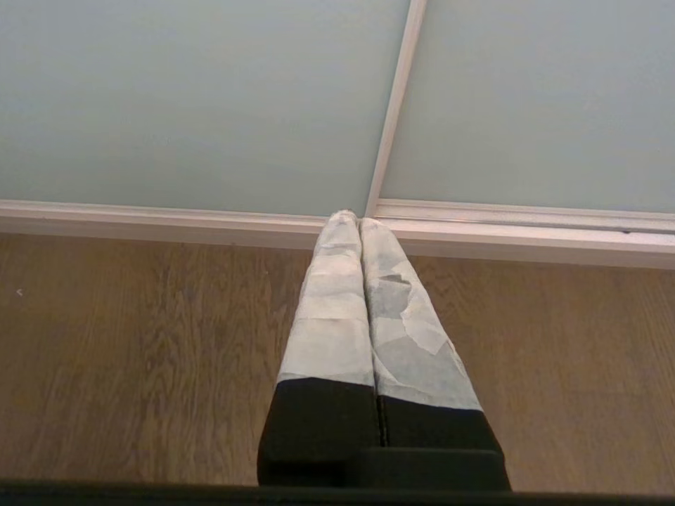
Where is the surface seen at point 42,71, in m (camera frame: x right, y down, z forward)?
(-0.333, -0.205, 0.485)

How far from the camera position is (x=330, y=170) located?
25.31 inches

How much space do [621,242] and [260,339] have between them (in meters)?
0.642

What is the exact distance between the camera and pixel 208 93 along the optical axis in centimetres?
51.7

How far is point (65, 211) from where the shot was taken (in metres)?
0.742

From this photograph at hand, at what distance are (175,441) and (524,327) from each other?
0.615 meters

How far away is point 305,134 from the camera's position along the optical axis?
583 millimetres

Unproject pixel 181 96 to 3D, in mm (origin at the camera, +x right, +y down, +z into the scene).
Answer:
(-186, -185, 521)

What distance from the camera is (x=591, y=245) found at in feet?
2.651

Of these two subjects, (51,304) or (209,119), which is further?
(51,304)

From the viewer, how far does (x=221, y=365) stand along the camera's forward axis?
709 mm

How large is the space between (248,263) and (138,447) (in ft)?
1.110

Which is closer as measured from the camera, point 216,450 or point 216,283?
point 216,450

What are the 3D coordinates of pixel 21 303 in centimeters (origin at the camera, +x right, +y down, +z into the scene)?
(-53.6, 8.5, 72.6)

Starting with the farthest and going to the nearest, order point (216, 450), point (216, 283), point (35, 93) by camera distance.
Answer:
1. point (216, 283)
2. point (216, 450)
3. point (35, 93)

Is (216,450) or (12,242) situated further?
(12,242)

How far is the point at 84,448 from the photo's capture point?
633mm

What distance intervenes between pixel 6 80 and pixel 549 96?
2.054 ft

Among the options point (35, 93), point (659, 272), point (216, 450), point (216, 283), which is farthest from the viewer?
point (659, 272)

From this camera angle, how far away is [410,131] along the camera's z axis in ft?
1.862

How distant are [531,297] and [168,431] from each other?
0.667m

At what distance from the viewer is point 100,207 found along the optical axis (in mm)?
747

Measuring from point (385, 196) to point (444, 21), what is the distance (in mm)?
299
